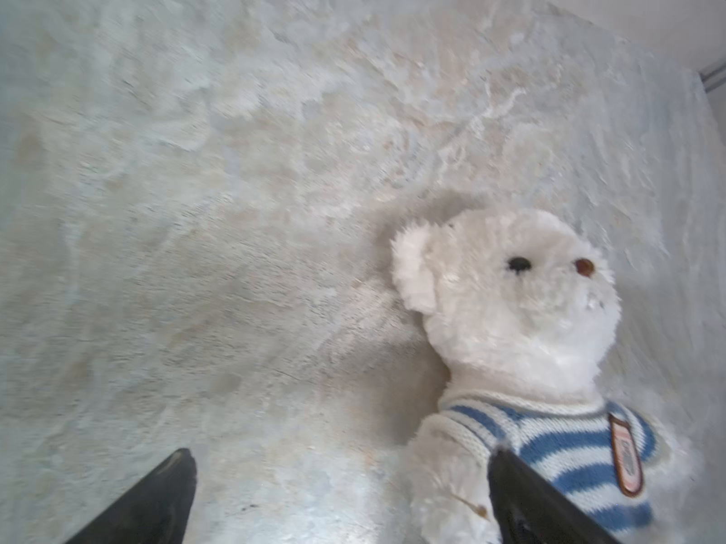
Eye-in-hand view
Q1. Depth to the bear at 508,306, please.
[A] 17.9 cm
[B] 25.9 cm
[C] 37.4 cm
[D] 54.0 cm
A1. [A] 17.9 cm

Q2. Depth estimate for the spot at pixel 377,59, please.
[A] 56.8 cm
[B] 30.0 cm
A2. [B] 30.0 cm

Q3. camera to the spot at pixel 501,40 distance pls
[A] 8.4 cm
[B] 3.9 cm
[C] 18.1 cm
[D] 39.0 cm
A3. [D] 39.0 cm

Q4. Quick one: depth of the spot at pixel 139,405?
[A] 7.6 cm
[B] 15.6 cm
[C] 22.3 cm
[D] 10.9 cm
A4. [B] 15.6 cm

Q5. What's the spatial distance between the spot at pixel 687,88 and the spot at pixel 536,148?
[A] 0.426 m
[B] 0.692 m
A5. [A] 0.426 m

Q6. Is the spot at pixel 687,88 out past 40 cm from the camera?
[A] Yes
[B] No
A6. [A] Yes

